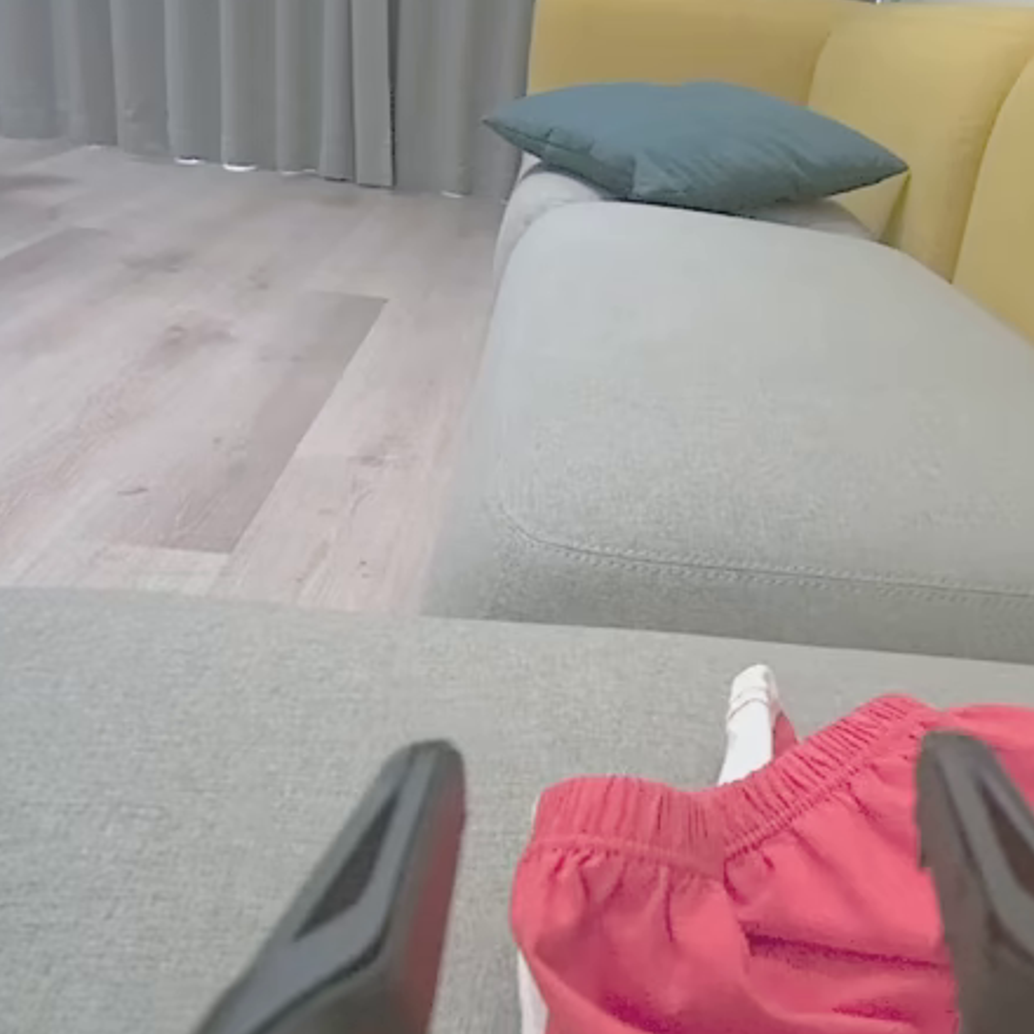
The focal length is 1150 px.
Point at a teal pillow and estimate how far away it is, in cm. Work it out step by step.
Position in the image: (675, 144)
Endpoints: (518, 146), (880, 146)
Apparent size = 880 - 518 = 362 px
Actual size ≈ 54.5 cm
Distance from the camera = focal length × actual size / apparent size = 1150 × 54.5 / 362 = 173.1 cm
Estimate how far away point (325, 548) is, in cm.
129.9
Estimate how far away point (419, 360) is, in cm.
198.2
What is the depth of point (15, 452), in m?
1.40
